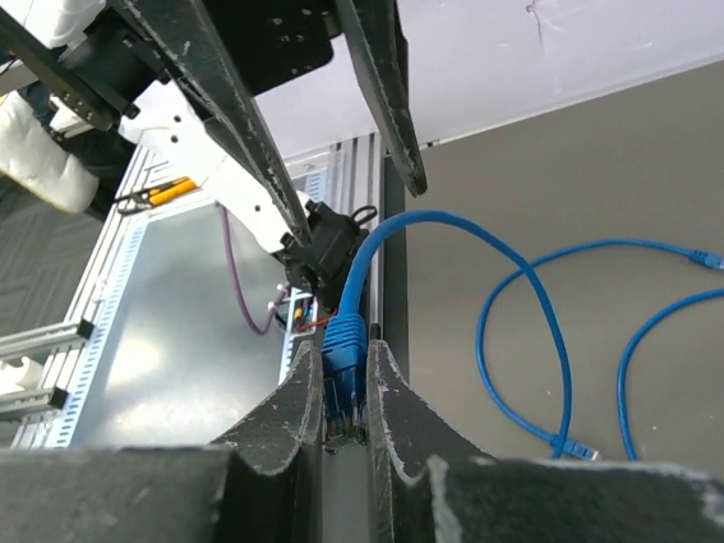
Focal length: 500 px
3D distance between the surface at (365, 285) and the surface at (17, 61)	0.602 meters
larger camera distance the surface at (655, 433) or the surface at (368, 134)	the surface at (368, 134)
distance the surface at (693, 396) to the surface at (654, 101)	0.391 meters
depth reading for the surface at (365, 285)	0.648 meters
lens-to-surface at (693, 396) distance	0.433 meters
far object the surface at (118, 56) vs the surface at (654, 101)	the surface at (654, 101)
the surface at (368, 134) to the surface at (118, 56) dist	0.445 meters
